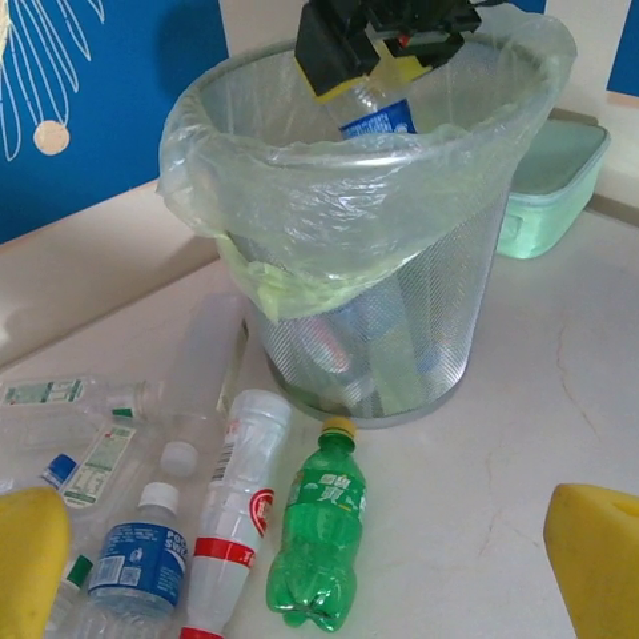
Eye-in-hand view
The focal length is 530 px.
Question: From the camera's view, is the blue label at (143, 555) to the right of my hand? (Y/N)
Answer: N.

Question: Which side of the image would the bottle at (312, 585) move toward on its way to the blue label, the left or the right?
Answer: left

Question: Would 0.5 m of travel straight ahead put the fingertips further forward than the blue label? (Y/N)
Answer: Y.

